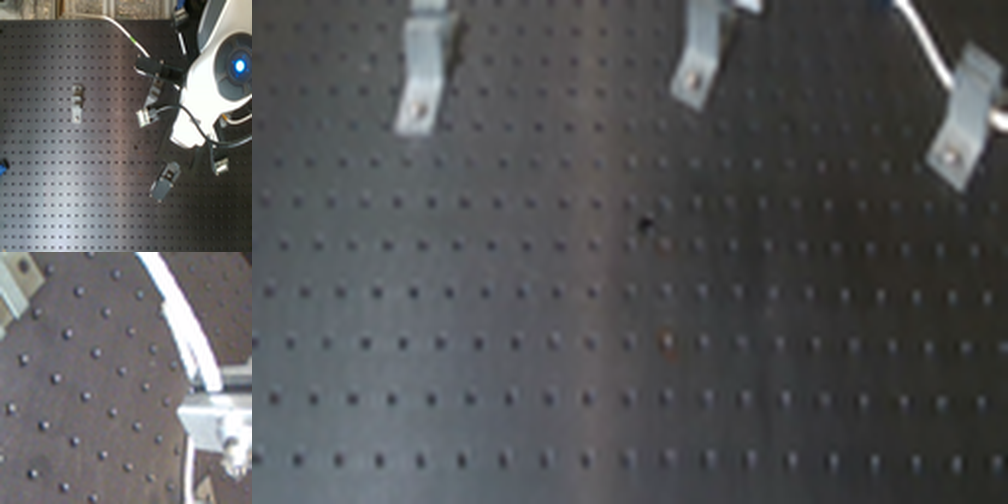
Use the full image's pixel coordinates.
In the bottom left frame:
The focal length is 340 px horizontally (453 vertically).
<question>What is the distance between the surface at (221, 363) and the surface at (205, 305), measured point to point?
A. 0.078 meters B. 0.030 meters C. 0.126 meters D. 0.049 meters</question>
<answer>D. 0.049 meters</answer>
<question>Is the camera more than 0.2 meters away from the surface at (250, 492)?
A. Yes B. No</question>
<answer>A. Yes</answer>
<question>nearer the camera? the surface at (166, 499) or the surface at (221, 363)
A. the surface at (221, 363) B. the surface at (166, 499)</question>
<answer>B. the surface at (166, 499)</answer>
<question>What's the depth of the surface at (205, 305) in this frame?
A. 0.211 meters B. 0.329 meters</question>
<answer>B. 0.329 meters</answer>
